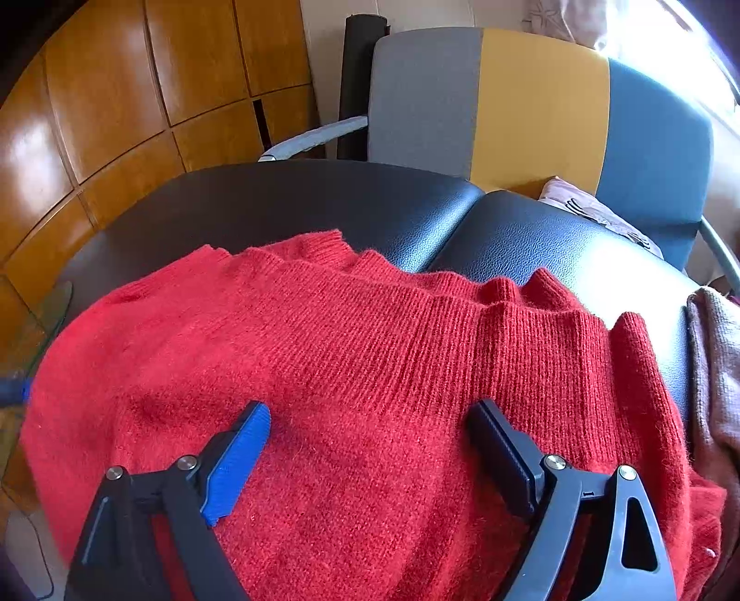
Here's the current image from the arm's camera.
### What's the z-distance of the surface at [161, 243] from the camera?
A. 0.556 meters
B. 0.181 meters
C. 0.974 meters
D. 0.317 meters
D

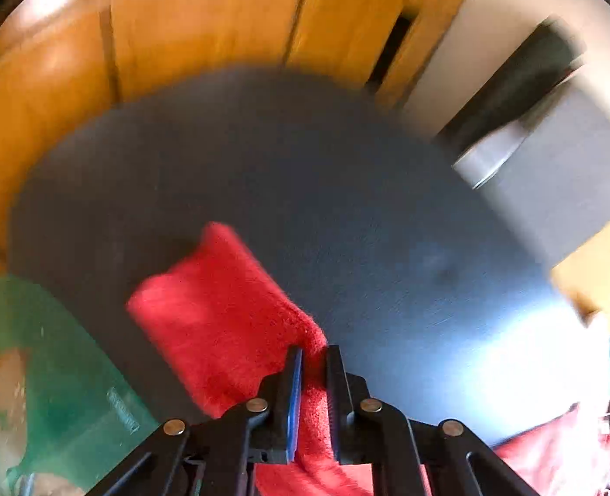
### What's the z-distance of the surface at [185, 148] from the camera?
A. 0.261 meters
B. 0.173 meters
A

